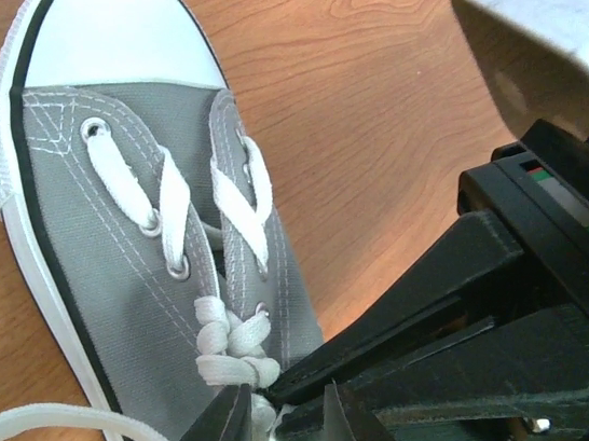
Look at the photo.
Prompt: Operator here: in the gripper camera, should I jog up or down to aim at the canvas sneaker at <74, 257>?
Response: Up.

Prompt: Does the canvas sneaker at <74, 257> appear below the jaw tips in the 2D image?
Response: No.

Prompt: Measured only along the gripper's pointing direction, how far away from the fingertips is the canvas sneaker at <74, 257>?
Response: 4.5 centimeters.

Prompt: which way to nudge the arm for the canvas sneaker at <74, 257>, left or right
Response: Left.

